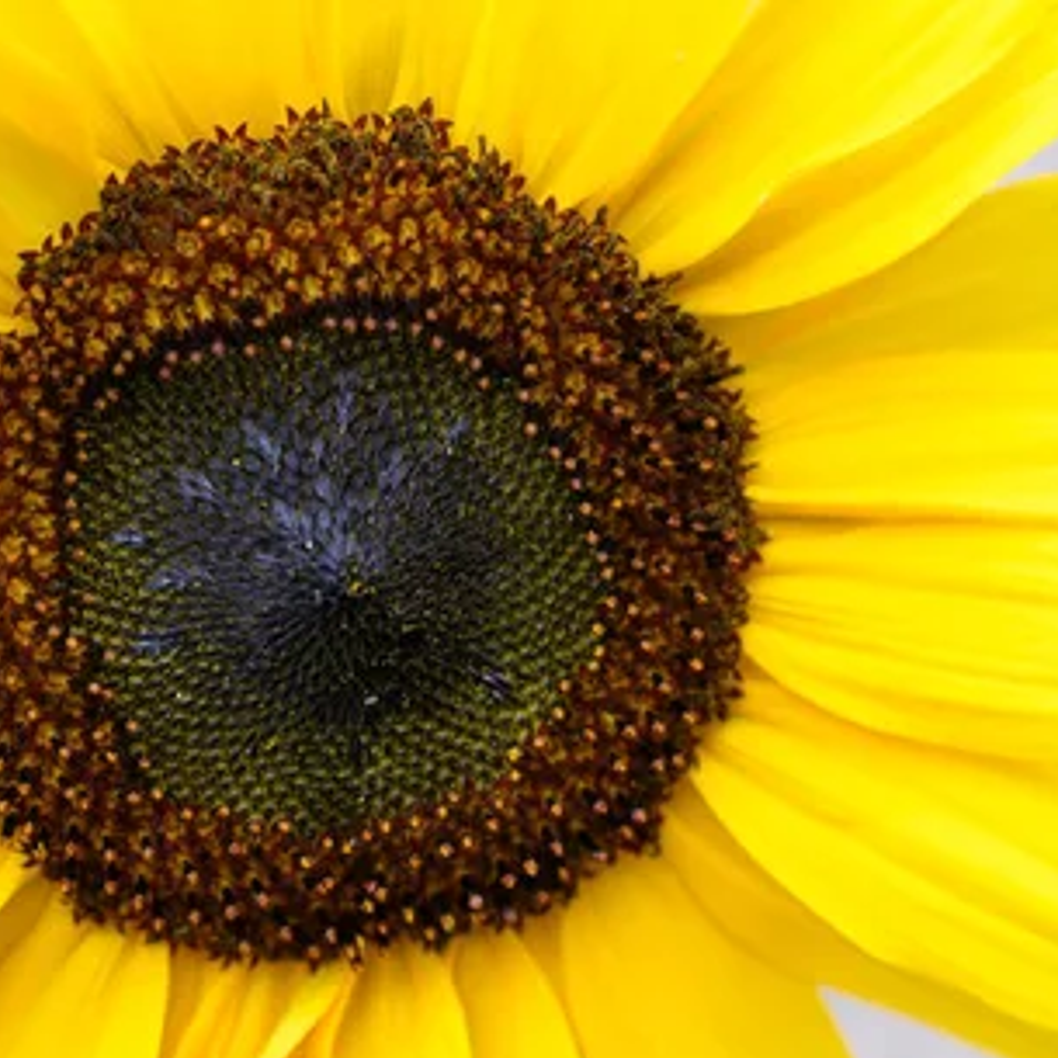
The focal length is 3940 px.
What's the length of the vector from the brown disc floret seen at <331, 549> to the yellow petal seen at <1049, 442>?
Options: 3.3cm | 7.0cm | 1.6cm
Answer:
7.0cm
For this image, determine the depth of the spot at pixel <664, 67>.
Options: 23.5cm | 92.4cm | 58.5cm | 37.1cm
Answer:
37.1cm
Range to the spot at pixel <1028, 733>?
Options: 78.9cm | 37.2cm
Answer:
37.2cm
